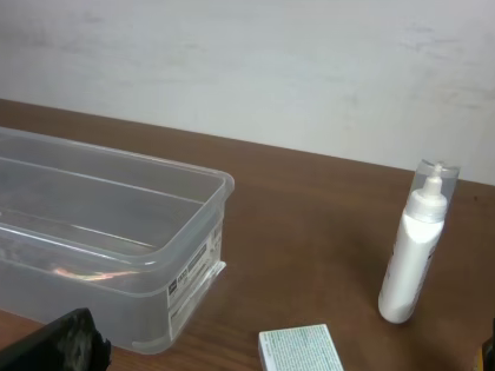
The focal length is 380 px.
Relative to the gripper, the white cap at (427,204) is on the right.
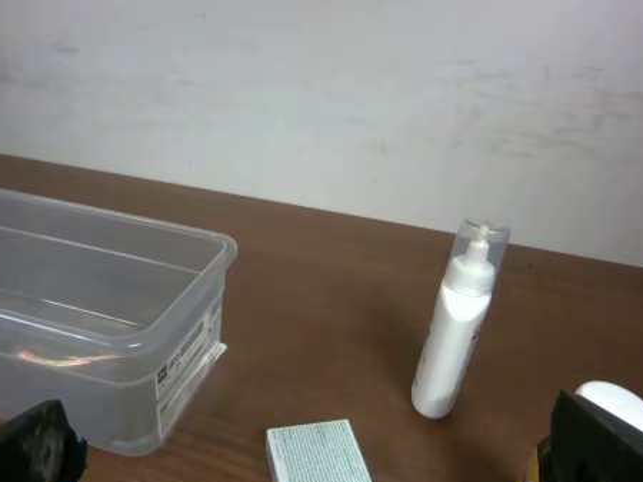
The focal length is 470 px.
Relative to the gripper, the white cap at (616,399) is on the right.
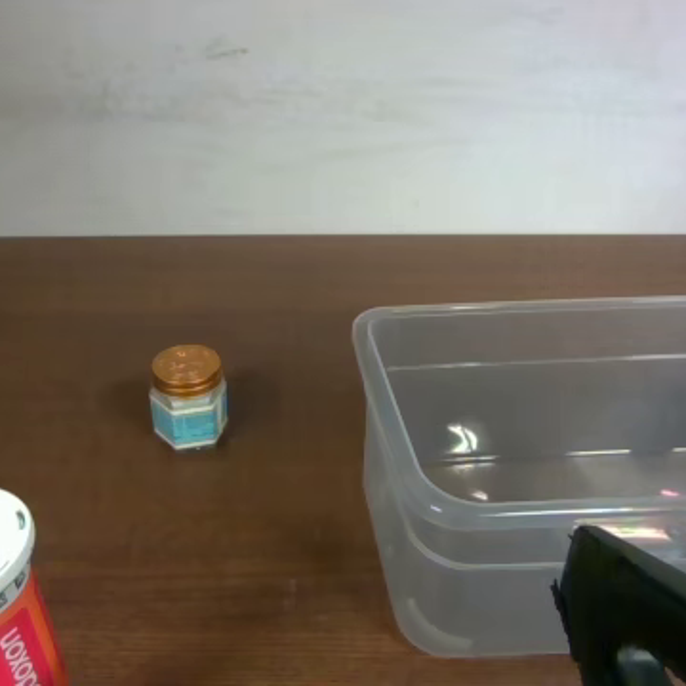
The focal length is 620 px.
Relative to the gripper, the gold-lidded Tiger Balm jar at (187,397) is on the left.
